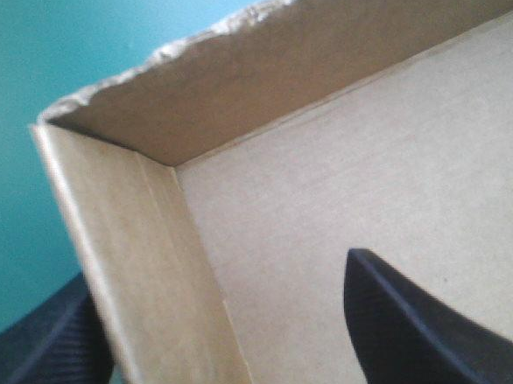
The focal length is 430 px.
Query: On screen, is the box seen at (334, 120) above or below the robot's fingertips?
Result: Above
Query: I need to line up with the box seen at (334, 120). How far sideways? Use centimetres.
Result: Right by 4.7 centimetres
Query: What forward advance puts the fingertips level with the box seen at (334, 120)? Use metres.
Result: About 0.089 metres
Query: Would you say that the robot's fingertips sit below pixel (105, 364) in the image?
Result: No
